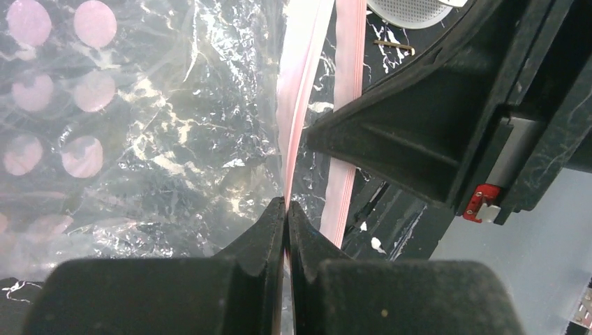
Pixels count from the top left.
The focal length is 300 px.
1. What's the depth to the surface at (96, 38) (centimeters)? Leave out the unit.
24.6
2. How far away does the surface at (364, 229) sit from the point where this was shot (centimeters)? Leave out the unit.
36.5
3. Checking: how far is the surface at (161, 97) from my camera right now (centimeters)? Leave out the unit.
26.8
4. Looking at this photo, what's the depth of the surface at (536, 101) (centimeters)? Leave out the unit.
10.0
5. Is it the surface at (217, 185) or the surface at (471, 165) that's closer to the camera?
surface at (471, 165)
